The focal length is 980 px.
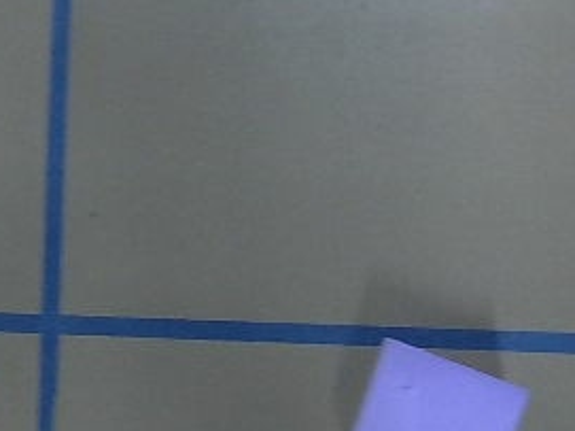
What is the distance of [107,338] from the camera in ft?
1.607

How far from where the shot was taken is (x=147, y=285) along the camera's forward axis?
0.492 meters

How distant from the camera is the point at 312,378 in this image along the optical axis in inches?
18.96

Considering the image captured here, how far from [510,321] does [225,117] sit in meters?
0.172

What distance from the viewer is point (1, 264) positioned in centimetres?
49.7

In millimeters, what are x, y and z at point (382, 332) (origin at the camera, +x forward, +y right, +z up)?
(482, 46, -57)

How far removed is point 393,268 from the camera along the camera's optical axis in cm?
48.5

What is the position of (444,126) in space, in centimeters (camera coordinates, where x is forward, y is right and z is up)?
(49.2, 7.7, 4.4)

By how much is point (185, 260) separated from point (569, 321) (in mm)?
188

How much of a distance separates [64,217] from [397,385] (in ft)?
0.633

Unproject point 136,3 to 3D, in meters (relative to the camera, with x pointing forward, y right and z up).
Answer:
(0.508, -0.078, 0.110)

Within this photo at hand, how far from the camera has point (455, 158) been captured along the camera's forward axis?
1.607ft

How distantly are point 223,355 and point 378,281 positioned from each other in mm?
85

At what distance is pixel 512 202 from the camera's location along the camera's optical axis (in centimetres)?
48.6

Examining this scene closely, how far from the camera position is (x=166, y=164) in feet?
1.633

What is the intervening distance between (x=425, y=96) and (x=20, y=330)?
23.6 centimetres

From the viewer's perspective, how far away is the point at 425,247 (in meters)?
0.486

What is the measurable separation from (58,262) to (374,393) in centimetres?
18.0
